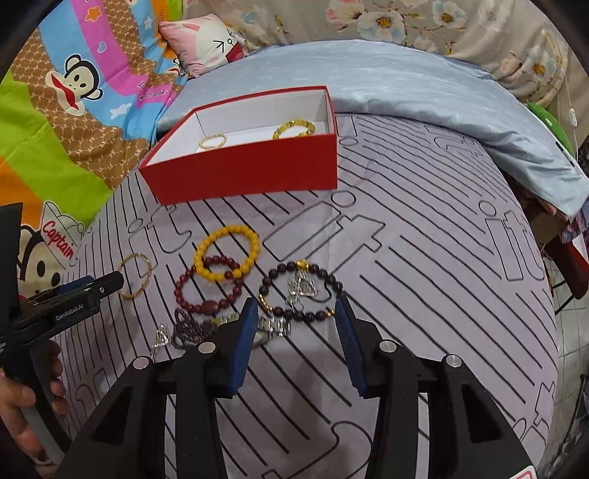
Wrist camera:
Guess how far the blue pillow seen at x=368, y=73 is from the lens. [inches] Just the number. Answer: 16.2
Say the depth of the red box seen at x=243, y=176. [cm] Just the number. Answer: 22.3
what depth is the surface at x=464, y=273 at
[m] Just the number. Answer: 0.158
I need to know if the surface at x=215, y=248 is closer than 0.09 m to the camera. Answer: no
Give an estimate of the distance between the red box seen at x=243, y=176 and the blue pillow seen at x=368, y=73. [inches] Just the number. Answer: 17.9
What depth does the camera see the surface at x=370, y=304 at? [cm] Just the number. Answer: 16.1
